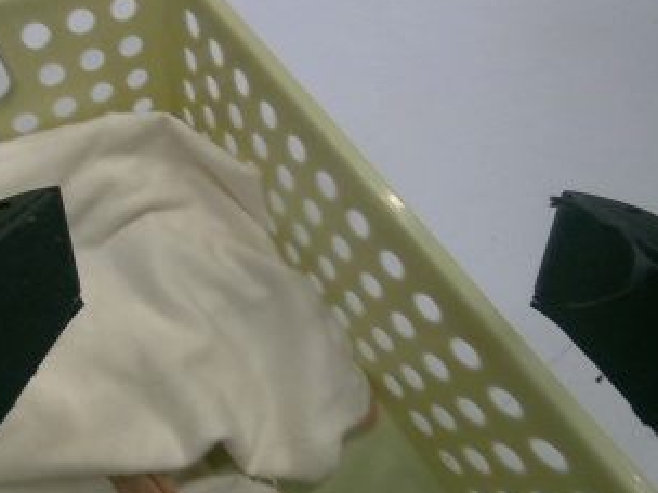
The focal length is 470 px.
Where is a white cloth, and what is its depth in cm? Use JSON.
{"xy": [200, 362], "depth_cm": 14.9}
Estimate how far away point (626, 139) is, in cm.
25.8
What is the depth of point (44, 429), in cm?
13.0
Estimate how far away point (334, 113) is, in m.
0.24
